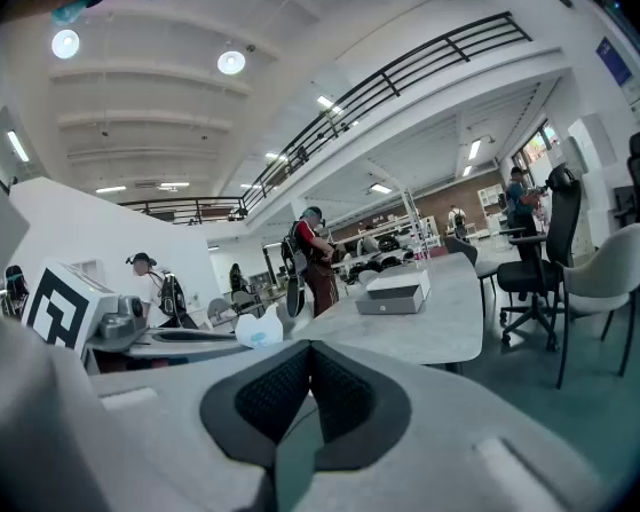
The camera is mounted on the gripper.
(1) So how far away from us is the box @ column 394, row 292 in this picture? (in m)
Solution: approximately 0.68 meters
(2) Can you measure the box @ column 394, row 292 to the spot at pixel column 160, row 288? (in m)
Solution: approximately 1.95 meters
(3) I want to know how far the spot at pixel column 299, row 140 is from the spot at pixel column 308, row 170. (in m)
Solution: approximately 1.31 meters
(4) From this vantage point, how far off is the spot at pixel column 308, row 170? (in m)
Solution: approximately 3.19 meters
